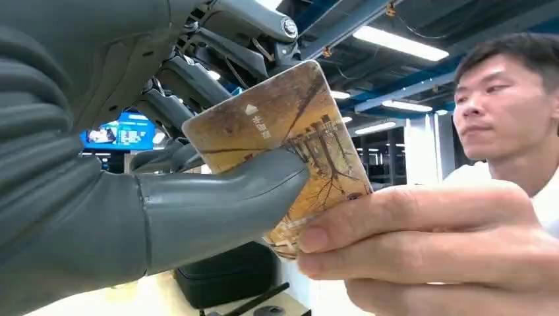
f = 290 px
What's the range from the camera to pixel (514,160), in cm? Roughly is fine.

50 cm.

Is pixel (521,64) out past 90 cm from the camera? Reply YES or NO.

NO.

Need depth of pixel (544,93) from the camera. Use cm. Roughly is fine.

45 cm.

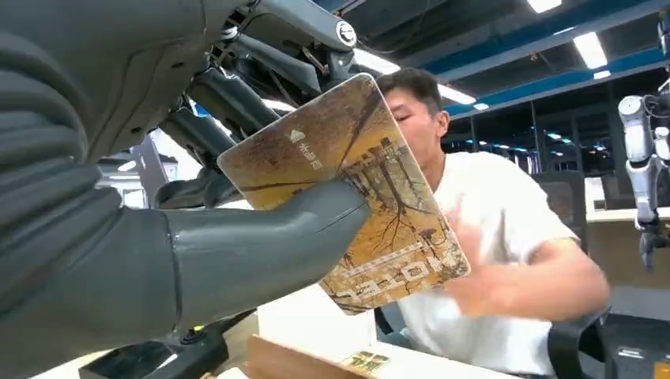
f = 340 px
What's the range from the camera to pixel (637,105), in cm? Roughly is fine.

152 cm.

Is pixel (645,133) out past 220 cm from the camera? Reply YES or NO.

NO.

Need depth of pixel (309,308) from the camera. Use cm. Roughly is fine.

46 cm.

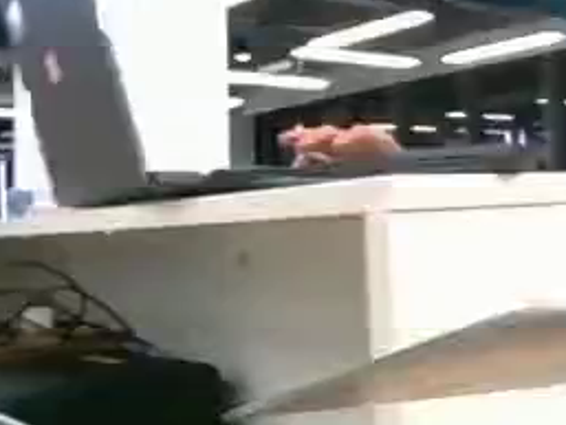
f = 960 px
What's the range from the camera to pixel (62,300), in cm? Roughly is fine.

104 cm.

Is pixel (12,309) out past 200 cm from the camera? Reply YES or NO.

NO.

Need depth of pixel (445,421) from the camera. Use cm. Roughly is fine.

43 cm.

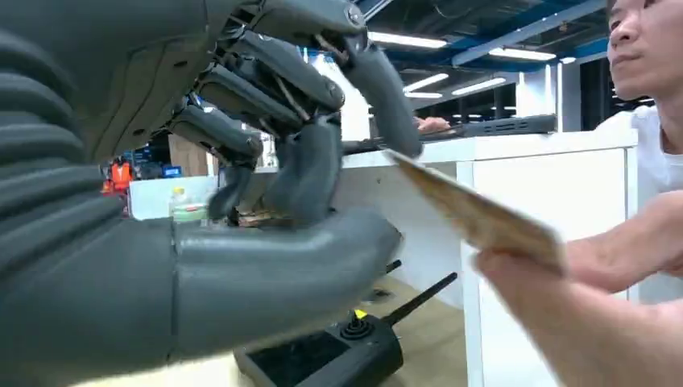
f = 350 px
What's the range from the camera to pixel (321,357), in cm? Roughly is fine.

34 cm.

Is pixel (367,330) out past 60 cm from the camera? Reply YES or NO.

NO.

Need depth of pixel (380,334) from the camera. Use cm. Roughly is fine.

35 cm.

